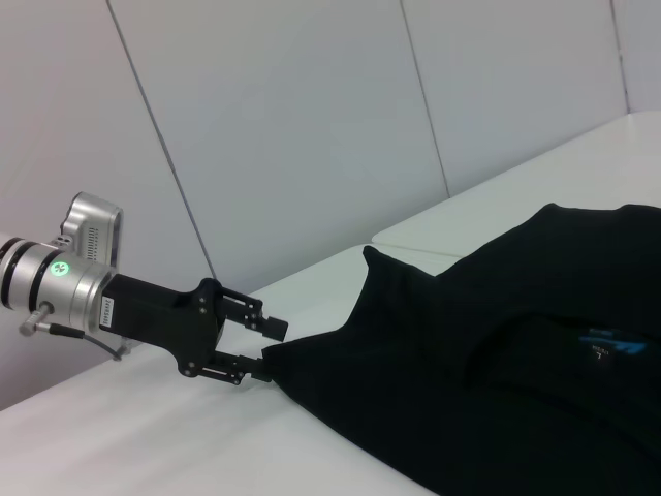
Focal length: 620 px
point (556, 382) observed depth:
0.413 m
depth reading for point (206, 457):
0.476 m
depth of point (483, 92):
0.997 m
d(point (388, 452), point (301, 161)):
0.564 m
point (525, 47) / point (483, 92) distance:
0.104 m
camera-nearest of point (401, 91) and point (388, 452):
Point (388, 452)
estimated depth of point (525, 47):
1.012 m
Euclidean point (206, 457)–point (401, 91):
0.638 m
